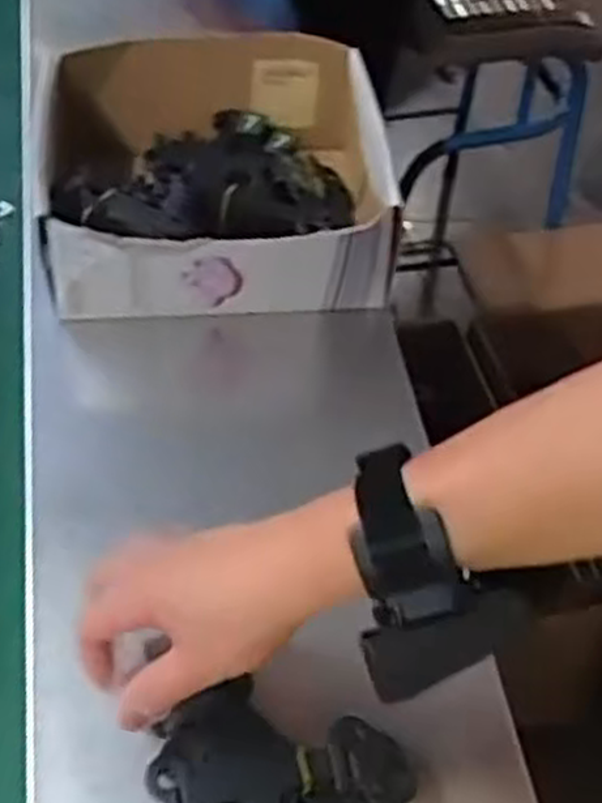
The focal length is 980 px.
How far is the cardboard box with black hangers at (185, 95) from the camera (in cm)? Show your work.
Edges: (35, 180), (397, 180)
Real size ≈ 24.8 cm
Apparent size = 397 - 35 = 362 px
Depth = focal length · real size / apparent size = 980 · 24.8 / 362 = 67.1 cm
